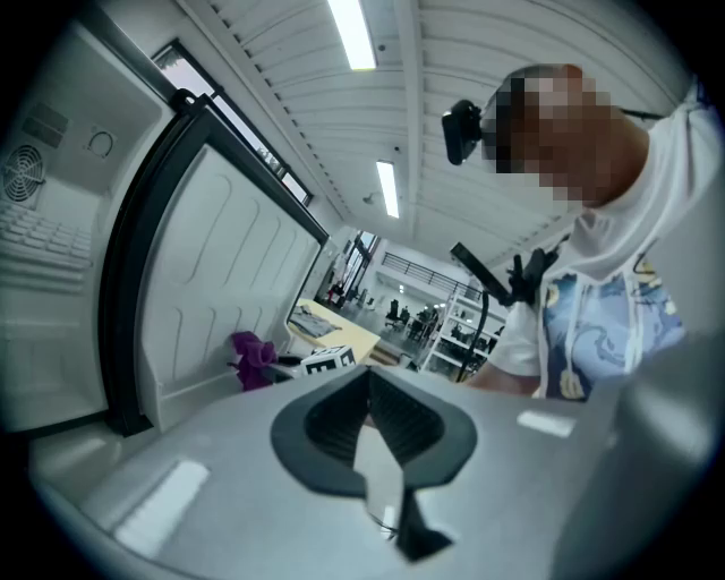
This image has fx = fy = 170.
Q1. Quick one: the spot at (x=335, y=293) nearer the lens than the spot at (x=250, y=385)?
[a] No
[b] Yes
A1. [a] No

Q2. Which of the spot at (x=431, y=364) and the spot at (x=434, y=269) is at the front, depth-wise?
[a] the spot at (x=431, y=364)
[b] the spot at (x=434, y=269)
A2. [a] the spot at (x=431, y=364)

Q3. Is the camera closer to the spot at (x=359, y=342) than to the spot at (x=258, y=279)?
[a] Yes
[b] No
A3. [b] No

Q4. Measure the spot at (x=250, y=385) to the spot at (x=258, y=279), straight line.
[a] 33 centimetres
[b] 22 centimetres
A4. [b] 22 centimetres

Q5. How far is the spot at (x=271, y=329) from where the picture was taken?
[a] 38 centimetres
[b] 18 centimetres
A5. [a] 38 centimetres

